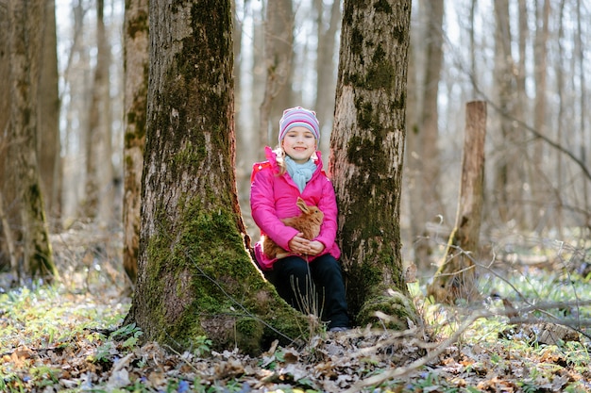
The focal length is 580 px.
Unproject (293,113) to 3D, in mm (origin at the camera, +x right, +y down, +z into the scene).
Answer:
(-19, -686, 4762)

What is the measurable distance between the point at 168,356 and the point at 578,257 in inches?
249

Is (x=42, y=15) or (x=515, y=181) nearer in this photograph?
(x=42, y=15)

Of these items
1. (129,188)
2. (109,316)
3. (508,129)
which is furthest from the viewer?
(508,129)

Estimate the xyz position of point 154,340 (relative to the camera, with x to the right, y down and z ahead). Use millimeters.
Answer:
(-973, 996, 3979)

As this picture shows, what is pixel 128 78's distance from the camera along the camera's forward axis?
22.1 ft

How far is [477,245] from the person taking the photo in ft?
22.7

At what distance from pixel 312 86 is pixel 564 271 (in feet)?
83.5

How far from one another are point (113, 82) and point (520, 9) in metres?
16.2

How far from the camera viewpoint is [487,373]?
395cm

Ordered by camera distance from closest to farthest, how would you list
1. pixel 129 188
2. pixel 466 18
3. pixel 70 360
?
pixel 70 360, pixel 129 188, pixel 466 18

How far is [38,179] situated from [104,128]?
11.1 meters

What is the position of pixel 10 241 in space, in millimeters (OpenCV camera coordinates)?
(-3947, 628, 8000)

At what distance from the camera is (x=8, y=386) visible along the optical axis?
350 centimetres

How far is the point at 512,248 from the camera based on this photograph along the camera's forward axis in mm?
10211

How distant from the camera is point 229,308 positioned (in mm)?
3986

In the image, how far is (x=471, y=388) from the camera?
353 cm

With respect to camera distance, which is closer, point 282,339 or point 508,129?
point 282,339

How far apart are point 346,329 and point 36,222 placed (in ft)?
17.1

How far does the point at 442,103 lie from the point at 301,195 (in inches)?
1204

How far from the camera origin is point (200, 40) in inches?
167

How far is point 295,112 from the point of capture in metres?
4.76

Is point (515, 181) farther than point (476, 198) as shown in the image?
Yes
